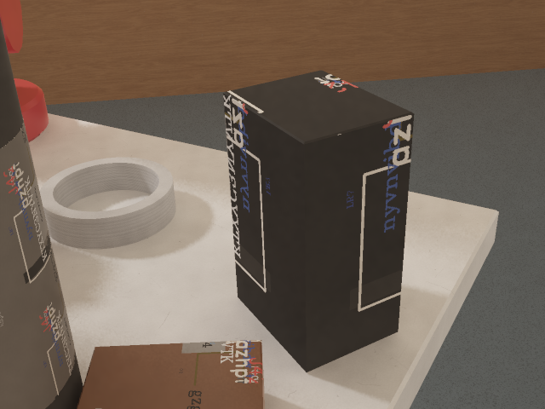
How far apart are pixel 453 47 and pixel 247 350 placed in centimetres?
326.8

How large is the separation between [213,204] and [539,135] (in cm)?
251.3

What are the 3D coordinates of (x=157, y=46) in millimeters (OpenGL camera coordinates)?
(-529, 729, -3172)

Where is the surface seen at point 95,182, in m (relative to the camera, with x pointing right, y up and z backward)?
(-0.138, 0.017, -0.535)

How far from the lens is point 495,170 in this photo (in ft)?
8.200

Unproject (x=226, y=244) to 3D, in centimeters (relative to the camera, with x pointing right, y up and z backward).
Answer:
(-3.2, -2.8, -46.8)

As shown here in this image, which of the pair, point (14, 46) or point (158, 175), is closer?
point (158, 175)

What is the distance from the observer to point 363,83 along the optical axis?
10.996ft

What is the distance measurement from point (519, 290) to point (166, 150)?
4.943 feet

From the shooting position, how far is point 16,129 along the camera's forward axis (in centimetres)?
25.0

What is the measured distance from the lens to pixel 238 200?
0.373 meters

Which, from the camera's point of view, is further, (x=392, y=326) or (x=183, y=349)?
(x=392, y=326)

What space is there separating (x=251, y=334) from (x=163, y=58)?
295.7 centimetres

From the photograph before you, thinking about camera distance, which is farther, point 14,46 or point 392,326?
point 14,46

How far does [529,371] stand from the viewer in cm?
160.1

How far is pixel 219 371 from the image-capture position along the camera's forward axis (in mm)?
311

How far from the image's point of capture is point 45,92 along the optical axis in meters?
3.210

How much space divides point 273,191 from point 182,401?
10.6 centimetres

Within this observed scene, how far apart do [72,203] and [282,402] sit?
10.36 inches

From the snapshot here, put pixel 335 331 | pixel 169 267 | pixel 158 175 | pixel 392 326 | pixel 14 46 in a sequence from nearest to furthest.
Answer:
pixel 335 331
pixel 392 326
pixel 169 267
pixel 158 175
pixel 14 46

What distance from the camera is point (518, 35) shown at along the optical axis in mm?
3364

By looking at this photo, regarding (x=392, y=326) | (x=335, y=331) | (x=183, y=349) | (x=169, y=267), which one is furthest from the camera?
(x=169, y=267)

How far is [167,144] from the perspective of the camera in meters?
0.618
